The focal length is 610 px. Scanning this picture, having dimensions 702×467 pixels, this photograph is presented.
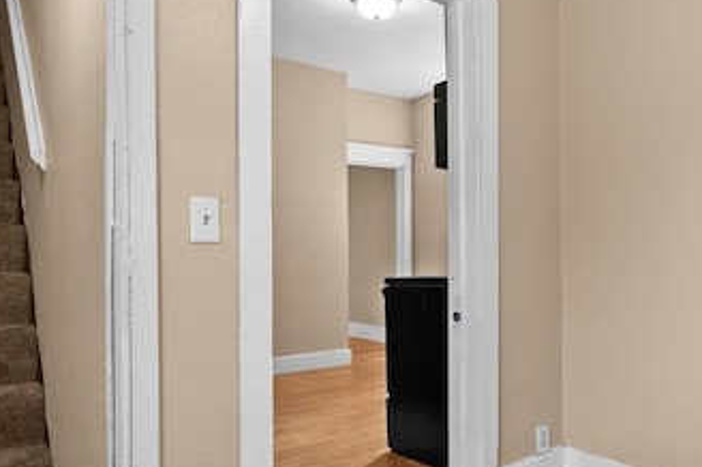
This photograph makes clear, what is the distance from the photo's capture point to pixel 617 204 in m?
2.44

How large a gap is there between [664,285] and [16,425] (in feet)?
8.77

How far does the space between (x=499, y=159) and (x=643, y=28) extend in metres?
0.78

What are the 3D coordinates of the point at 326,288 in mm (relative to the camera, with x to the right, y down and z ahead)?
(-182, 494, 5609)

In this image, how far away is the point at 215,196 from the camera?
1828 millimetres

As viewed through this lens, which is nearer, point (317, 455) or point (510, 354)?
point (510, 354)

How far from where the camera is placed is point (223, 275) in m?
1.83

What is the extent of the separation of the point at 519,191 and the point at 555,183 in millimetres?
239

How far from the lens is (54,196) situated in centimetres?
261

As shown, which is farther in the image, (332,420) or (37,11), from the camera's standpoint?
(332,420)

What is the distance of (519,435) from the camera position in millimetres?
2494

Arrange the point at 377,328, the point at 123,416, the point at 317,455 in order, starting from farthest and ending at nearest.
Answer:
the point at 377,328, the point at 317,455, the point at 123,416

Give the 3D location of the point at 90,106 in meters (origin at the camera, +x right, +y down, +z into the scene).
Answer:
(-0.79, -0.39, 2.10)

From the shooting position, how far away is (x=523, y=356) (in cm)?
253

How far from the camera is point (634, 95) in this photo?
238 cm

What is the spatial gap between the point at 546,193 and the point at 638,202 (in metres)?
0.41

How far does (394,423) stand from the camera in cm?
320

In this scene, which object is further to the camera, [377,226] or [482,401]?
[377,226]

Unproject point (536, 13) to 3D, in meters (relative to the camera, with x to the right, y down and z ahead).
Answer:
(0.82, -0.96, 2.63)

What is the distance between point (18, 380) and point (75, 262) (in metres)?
0.95

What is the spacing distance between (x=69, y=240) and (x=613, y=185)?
2.10m

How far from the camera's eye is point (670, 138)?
88.5 inches

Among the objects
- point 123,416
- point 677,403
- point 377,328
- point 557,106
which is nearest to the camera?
point 123,416
